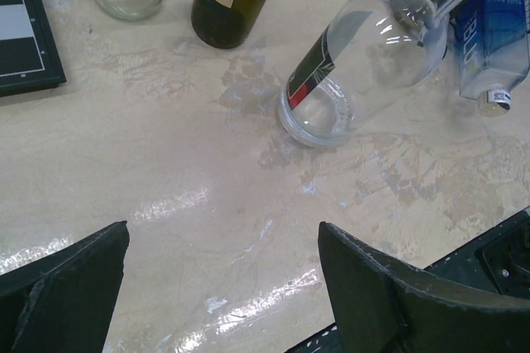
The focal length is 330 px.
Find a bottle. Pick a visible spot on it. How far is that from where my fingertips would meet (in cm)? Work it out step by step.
Where the fingertips would meet: pixel (222, 228), depth ≈ 14.8 cm
Bottle: pixel (225, 10), depth ≈ 32.5 cm
Forward = object depth - fingertip depth = 32.5 - 14.8 = 17.7 cm
Right of the fingertips ≈ -0.7 cm
Down from the fingertips ≈ -19.0 cm
Straight-line distance = √(forward² + right² + down²) = √(17.7² + (-0.7)² + (-19.0)²) = 26.0 cm
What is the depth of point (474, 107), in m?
0.498
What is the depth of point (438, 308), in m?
0.061
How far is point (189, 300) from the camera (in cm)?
30.2
